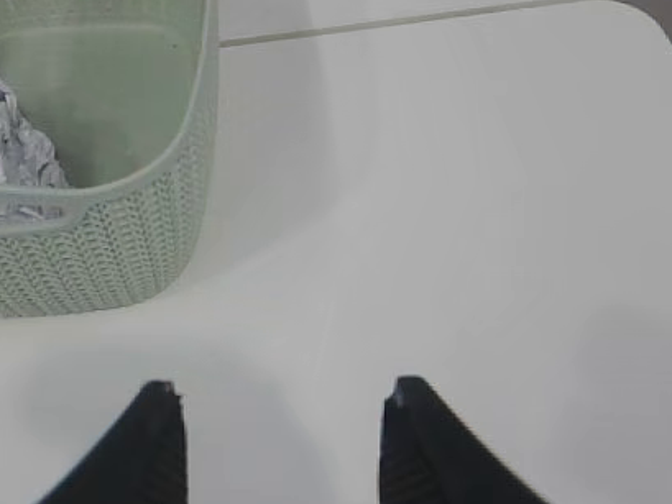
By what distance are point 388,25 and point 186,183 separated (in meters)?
0.195

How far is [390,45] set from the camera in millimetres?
416

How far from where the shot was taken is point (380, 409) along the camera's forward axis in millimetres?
301

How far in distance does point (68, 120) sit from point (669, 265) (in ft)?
0.902

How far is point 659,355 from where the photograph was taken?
0.317m

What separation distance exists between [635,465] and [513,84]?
19.1cm

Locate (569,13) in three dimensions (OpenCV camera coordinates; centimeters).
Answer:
(12.2, -12.5, 43.1)

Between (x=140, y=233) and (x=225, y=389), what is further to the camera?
(x=225, y=389)

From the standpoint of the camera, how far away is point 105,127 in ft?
1.237

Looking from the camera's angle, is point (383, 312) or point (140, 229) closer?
point (140, 229)

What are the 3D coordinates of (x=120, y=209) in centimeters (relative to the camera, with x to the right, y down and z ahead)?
(-6.8, -1.4, 25.2)

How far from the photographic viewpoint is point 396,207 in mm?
355

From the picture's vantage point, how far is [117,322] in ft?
1.052

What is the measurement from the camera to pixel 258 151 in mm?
374

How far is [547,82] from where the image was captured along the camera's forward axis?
1.315 ft

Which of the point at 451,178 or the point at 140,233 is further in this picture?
the point at 451,178

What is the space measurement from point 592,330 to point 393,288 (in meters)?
0.078
